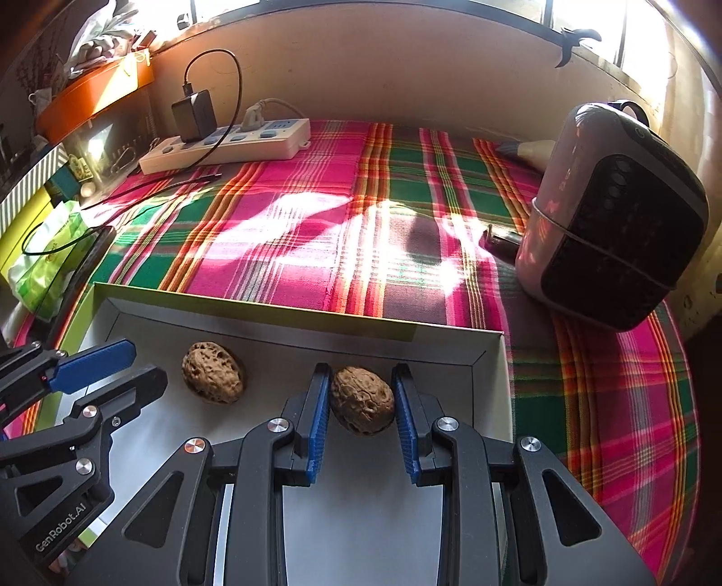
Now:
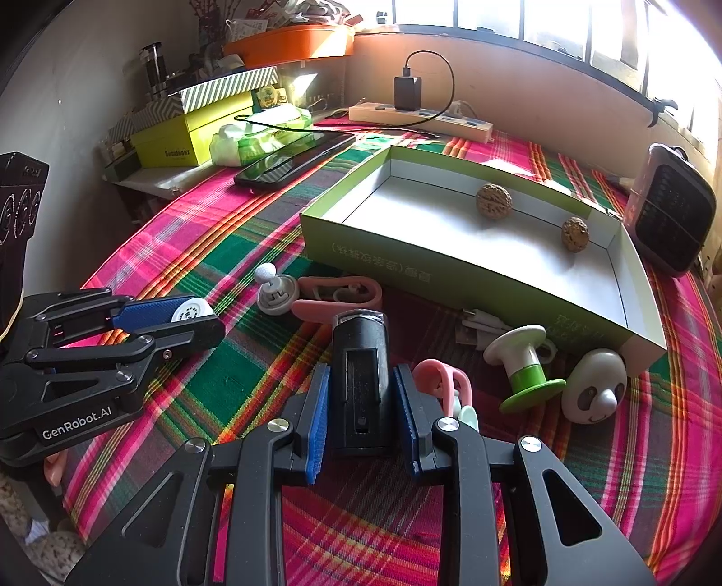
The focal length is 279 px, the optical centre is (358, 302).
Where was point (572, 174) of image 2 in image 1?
[435, 163]
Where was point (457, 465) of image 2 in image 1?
on the gripper
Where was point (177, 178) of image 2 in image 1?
[8, 326]
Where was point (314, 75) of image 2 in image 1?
[109, 128]
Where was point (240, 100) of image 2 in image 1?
[34, 204]
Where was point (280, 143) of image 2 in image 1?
[55, 267]
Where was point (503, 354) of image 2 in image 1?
out of view
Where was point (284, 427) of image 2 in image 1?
on the gripper
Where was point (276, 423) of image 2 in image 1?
on the gripper
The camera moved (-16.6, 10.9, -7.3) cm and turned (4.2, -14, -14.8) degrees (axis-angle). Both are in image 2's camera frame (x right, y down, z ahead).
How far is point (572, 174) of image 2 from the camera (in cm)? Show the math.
Same point in image 1: (435, 163)
Lens distortion: too large to triangulate
Estimated depth ≈ 31.2 cm
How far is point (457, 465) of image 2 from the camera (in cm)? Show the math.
Same point in image 1: it moves with the camera, so can't triangulate
Estimated depth ≈ 6.0 cm
